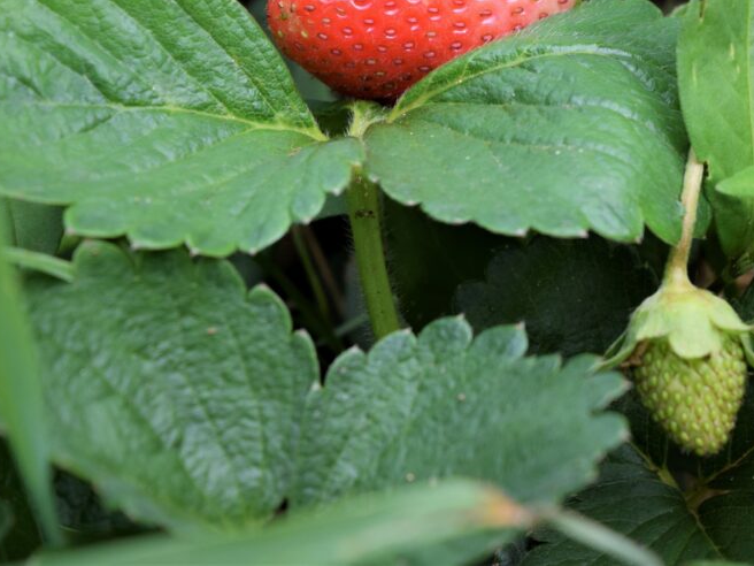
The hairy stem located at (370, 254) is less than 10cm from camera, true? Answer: no
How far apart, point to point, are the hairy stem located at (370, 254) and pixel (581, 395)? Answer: about 42mm
